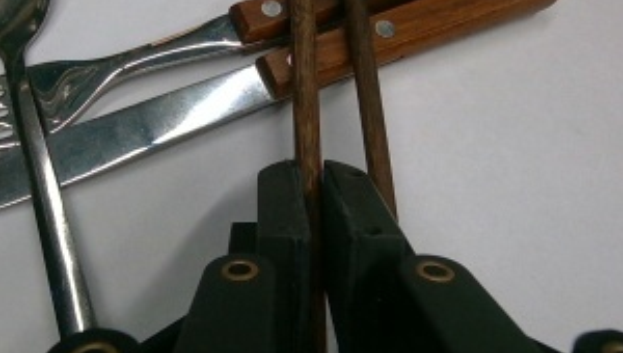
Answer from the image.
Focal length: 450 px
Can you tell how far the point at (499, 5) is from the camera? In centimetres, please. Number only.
14.0
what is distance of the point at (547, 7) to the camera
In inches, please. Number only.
5.9
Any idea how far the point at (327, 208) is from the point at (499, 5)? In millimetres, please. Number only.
93
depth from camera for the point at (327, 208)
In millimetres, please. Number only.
90
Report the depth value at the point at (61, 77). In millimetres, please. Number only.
118
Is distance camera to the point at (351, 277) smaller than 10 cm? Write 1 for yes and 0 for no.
1
